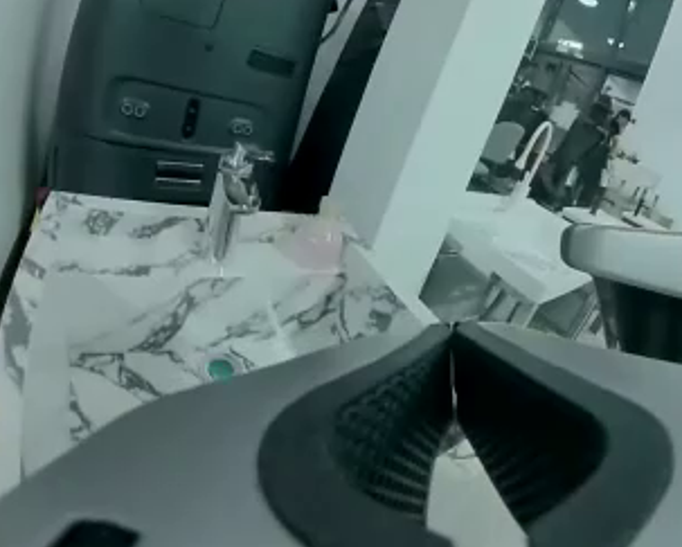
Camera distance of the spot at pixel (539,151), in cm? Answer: 97.3cm
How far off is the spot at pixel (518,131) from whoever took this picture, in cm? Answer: 182.0cm
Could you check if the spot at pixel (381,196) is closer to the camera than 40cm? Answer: No
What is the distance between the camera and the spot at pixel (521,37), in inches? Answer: 20.5in
